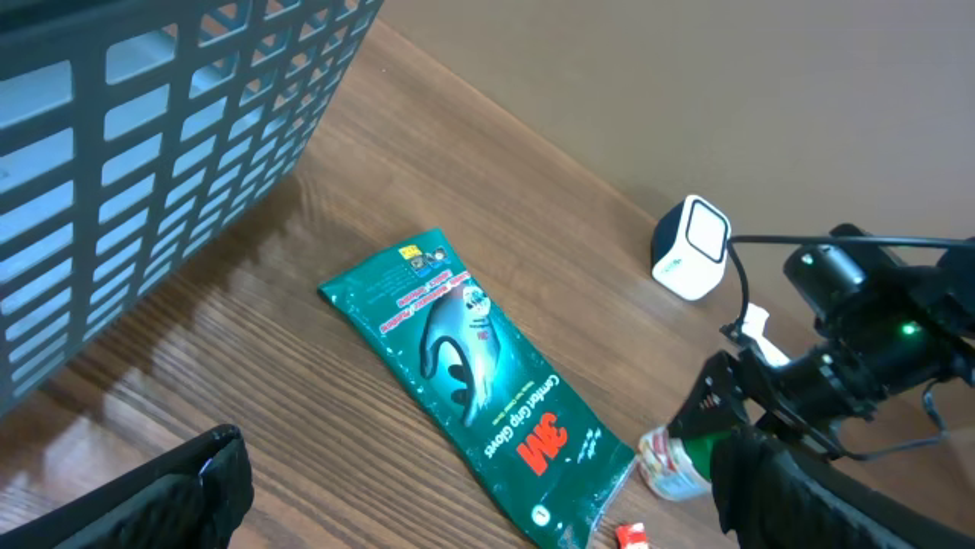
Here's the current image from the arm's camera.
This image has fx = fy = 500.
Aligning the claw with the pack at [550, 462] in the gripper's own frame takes 2.0 inches to the right and 9.8 inches down.
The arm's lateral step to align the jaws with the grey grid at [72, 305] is 7.9 inches to the left.
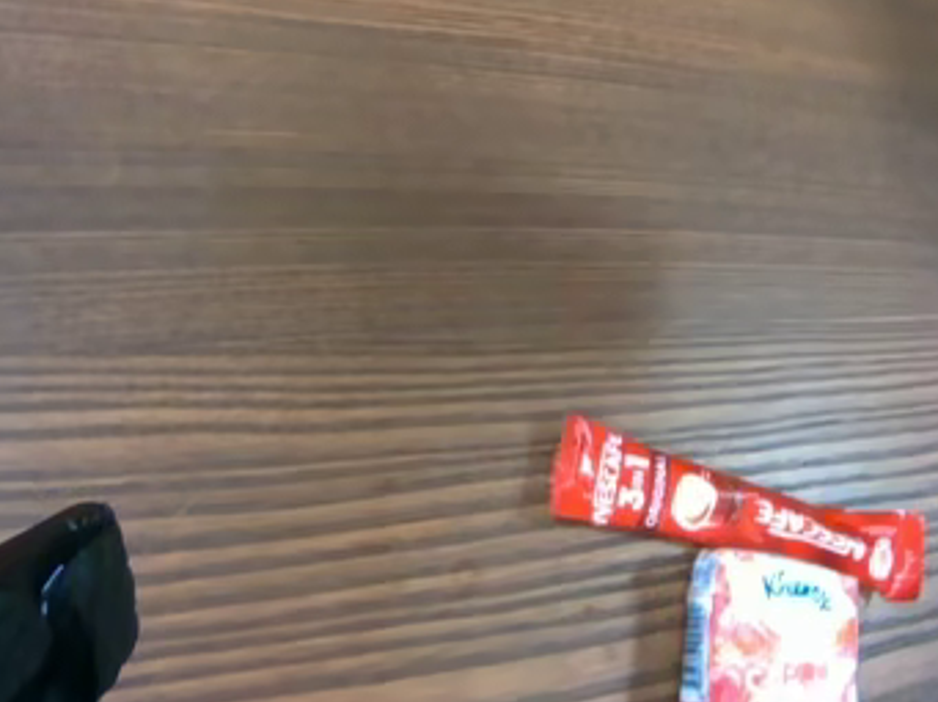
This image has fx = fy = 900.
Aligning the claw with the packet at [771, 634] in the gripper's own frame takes 2.6 inches to the right and 6.5 inches down.
